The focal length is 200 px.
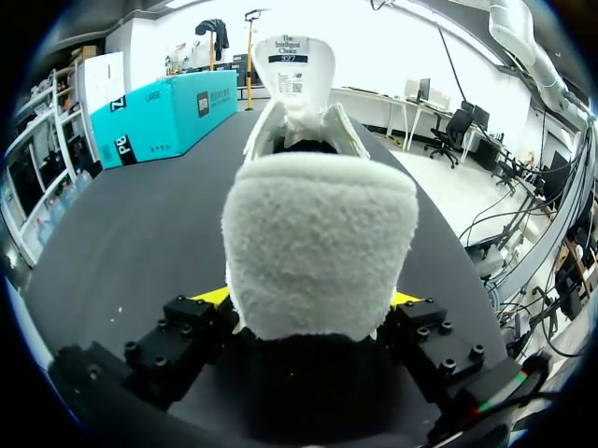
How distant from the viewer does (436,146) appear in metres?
2.777

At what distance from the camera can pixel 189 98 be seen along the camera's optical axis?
0.281 m

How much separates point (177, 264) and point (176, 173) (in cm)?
18.9

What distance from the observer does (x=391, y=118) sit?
2.868 m

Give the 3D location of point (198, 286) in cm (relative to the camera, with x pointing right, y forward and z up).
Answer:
(-8.4, 13.0, -5.4)

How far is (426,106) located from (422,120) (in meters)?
0.489

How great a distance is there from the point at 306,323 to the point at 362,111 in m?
3.453

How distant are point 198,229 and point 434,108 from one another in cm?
355.5

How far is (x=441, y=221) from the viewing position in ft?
0.686

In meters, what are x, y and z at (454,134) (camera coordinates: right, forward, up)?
(2.240, 2.144, 1.246)

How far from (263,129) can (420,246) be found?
17.9cm

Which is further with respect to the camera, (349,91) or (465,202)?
(349,91)

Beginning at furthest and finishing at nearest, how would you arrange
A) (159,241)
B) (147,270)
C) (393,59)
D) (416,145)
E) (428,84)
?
(416,145)
(393,59)
(428,84)
(159,241)
(147,270)

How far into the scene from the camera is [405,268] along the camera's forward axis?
15.5 cm

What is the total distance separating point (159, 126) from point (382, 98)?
2.710 metres

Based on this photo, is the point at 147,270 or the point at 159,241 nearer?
the point at 147,270

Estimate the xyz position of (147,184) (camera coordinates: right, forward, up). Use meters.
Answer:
(-0.253, 0.234, 0.052)

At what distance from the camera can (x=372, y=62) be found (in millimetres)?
2234

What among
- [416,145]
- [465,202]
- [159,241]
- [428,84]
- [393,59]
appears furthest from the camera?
[416,145]

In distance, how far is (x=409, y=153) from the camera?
98.78 inches

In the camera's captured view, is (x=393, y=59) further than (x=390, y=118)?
No

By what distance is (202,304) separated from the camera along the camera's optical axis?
2.82 inches

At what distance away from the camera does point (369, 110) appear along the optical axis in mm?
2833
